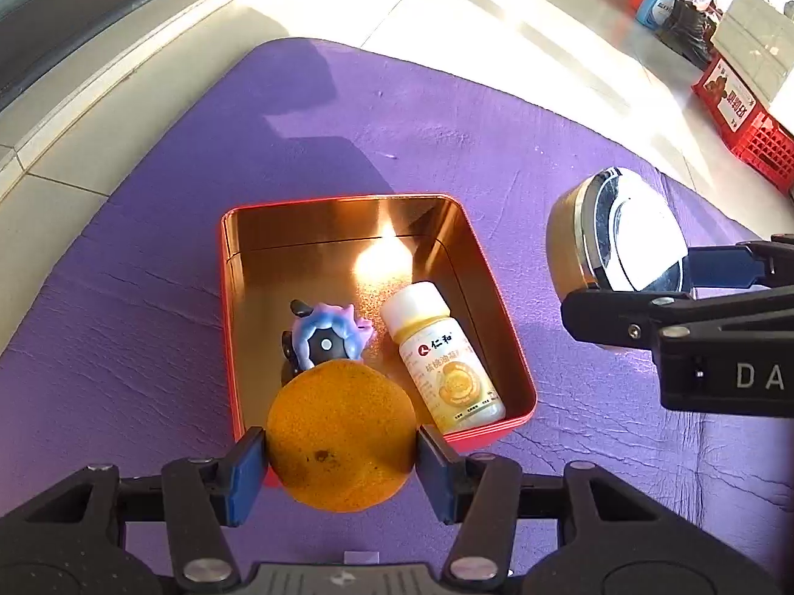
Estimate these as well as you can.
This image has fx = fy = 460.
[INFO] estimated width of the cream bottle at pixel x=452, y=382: 4.1 cm
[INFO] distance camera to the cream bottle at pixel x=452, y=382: 26.7 cm
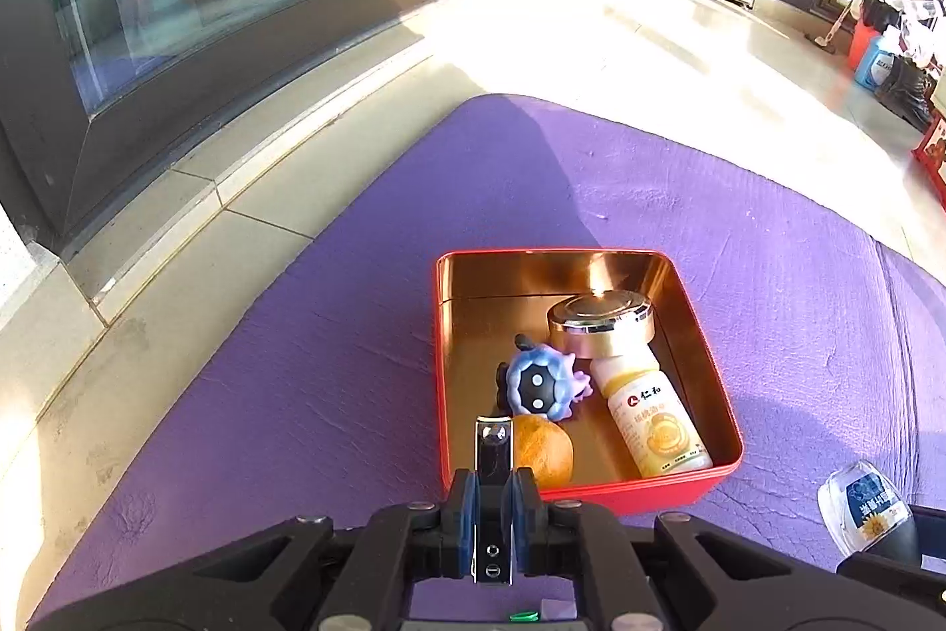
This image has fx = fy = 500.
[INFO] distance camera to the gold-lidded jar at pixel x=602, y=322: 30.7 cm
